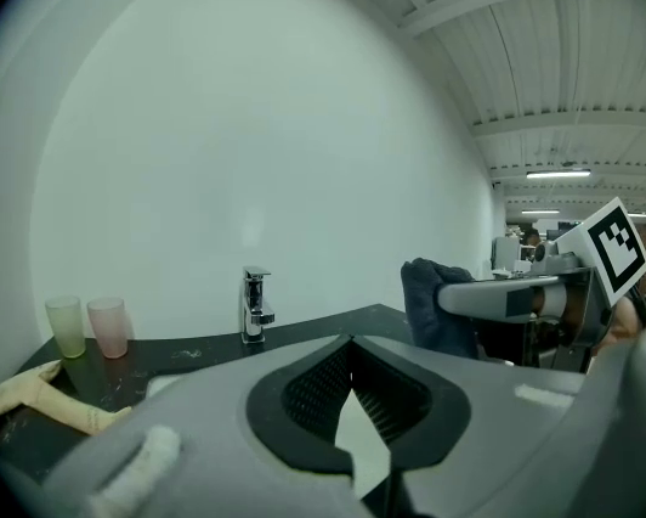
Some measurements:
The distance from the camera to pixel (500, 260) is 2468 millimetres.
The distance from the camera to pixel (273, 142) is 431 millimetres.
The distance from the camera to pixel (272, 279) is 473 millimetres.
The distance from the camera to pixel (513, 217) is 3030 millimetres.
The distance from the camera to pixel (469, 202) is 1482 millimetres.
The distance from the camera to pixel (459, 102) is 1284 millimetres.
